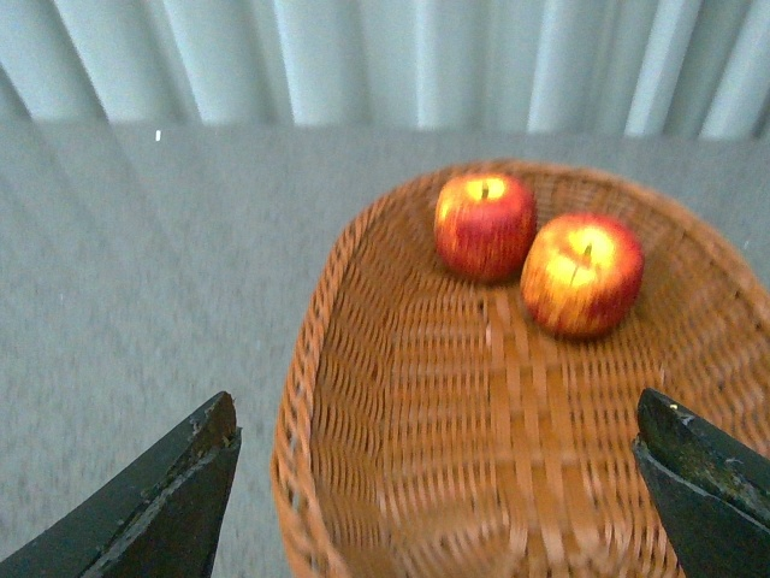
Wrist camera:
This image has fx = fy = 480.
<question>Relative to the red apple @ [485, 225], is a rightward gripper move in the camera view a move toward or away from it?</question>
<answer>toward</answer>
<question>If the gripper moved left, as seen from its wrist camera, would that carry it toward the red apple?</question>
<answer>no</answer>
